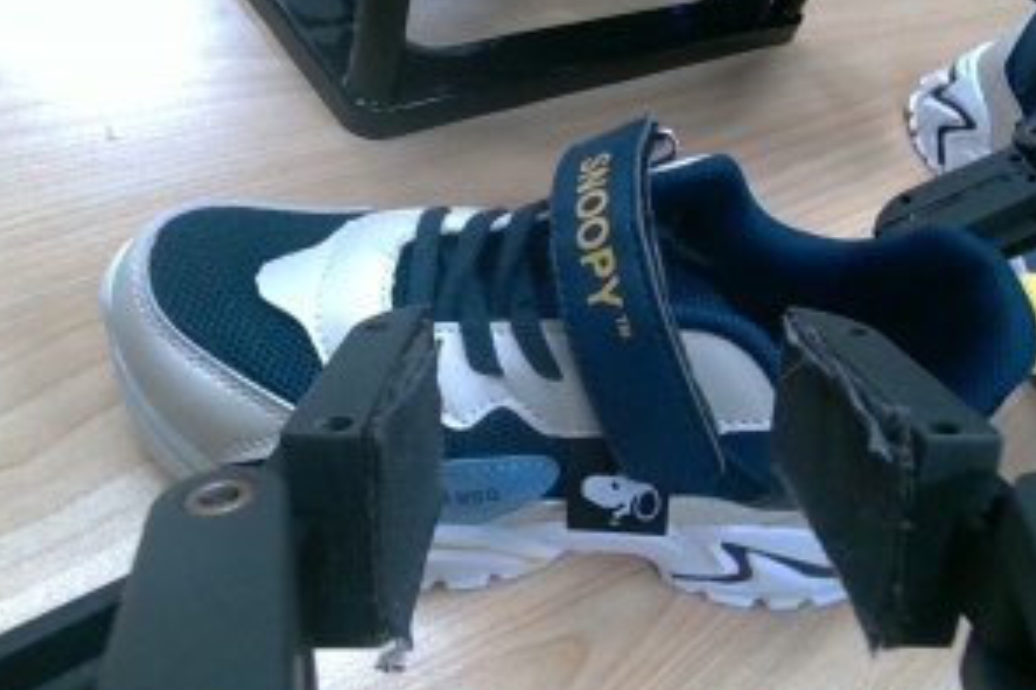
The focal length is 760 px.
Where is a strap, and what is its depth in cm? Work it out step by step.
Position in the image: (656, 418)
Edge pixels: (564, 325), (667, 304)
Size in the image = √((667 - 564)² + (325 - 304)²) = 105 px
Real size ≈ 2.2 cm
Depth = focal length × real size / size in the image = 760 × 2.2 / 105 = 15.9 cm
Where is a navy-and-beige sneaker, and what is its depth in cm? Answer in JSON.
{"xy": [607, 295], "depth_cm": 15.6}
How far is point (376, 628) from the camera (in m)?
0.081
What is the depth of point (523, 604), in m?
0.198
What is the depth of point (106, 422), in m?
0.191
